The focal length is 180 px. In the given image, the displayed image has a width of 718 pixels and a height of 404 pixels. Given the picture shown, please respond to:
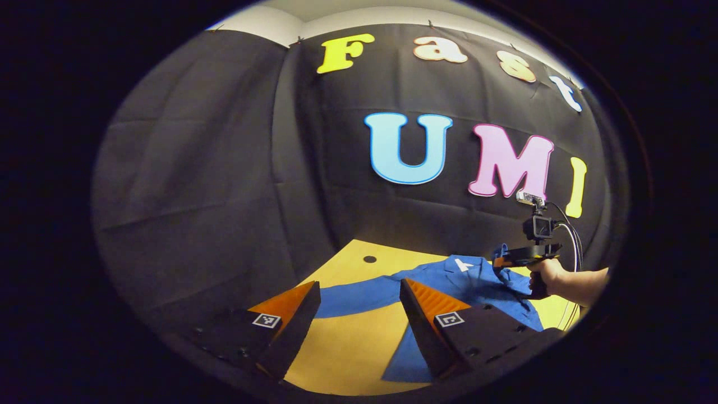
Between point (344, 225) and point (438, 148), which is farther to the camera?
point (344, 225)

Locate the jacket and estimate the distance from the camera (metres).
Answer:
[482,286], 0.476 metres

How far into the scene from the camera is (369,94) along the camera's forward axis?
62.3 cm

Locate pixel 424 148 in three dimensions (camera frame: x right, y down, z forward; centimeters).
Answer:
(24.9, -24.0, 61.6)

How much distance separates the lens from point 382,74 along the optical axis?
0.579m

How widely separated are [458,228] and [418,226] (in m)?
0.174

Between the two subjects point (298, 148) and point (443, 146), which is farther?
point (298, 148)

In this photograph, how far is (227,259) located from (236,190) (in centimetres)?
35.9

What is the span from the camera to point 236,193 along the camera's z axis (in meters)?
0.650

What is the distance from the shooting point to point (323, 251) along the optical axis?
986mm

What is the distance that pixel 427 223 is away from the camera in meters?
0.707

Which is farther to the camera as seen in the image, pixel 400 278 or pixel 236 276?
pixel 236 276

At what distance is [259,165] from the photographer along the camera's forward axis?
717 millimetres

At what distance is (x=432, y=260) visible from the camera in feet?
2.262

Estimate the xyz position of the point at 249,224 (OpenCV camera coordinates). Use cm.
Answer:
(-49.8, 10.3, 71.4)

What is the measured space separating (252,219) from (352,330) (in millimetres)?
666

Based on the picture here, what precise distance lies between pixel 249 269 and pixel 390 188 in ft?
2.598

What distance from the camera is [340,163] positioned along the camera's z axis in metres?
0.753
